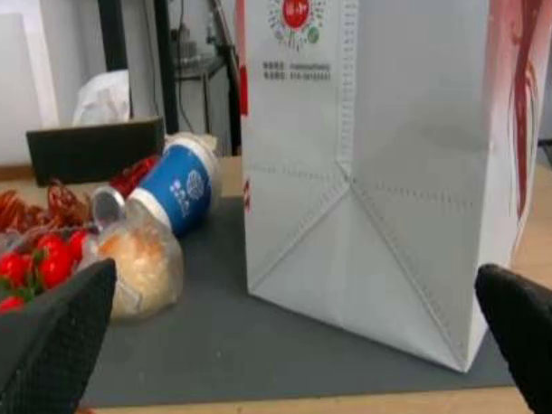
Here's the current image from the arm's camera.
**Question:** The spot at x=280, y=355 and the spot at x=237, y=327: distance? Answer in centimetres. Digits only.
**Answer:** 4.8

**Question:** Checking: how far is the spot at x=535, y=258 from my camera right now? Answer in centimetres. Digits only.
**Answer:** 40.1

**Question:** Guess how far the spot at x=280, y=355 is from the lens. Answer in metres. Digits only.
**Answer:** 0.312

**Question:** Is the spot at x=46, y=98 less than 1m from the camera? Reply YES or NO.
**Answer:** YES

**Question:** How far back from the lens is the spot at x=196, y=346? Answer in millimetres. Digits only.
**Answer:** 328

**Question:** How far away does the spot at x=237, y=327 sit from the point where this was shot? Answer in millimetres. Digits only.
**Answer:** 345

